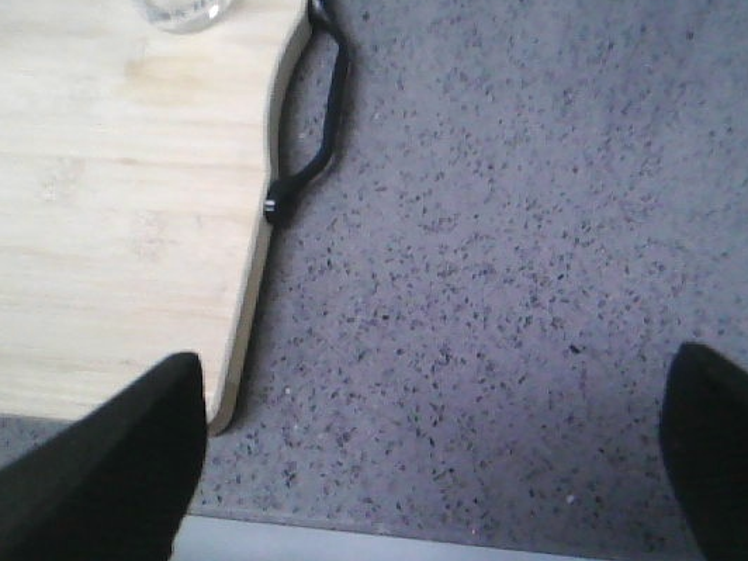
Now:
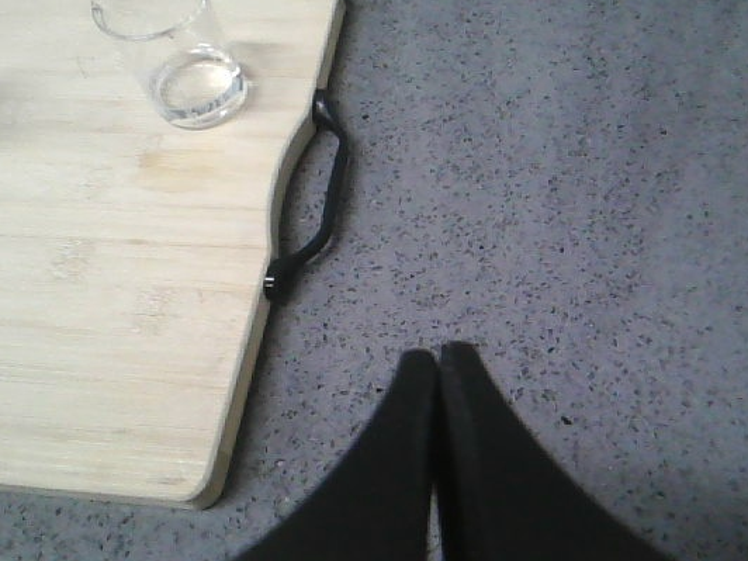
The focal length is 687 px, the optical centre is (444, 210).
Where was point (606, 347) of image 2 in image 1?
[618, 275]
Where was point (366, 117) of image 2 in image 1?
[366, 17]
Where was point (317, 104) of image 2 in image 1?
[312, 3]
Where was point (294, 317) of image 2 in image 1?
[297, 241]
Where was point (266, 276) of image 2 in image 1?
[266, 199]
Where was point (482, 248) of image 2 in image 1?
[492, 167]
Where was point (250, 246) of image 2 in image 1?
[248, 167]
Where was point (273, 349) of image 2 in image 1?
[277, 273]
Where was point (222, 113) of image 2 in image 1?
[210, 14]
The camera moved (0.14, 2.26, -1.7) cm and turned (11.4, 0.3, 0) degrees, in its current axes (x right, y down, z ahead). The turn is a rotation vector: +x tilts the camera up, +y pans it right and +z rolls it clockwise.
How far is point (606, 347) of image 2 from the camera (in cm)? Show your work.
Same point in image 1: (618, 275)
Lens distortion: small
Corrected for the turn = (618, 275) rotated by (-11.4, -0.3, 0) degrees = (621, 417)
Shift in y = 417 − 347 = 70 px
Pixels from centre = 417 − 210 = 207 px
Depth = (focal length × move down − pixels from centre × move ahead) / shift = (687 × 2.26 − 207 × (-1.7)) / 70 = (1552.62 − (-351.9)) / 70 = 1904.52 / 70 = 27.2 cm
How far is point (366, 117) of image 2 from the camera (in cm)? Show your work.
Same point in image 1: (366, 17)
Lens distortion: small
Corrected for the turn = (366, 17) rotated by (-11.4, -0.3, 0) degrees = (365, 158)
Shift in y = 158 − 117 = 41 px
Pixels from centre = 158 − 210 = -52 px
Depth = (focal length × move down − pixels from centre × move ahead) / shift = (687 × 2.26 − (-52) × (-1.7)) / 41 = (1552.62 − 88.4) / 41 = 1464.22 / 41 = 35.7 cm
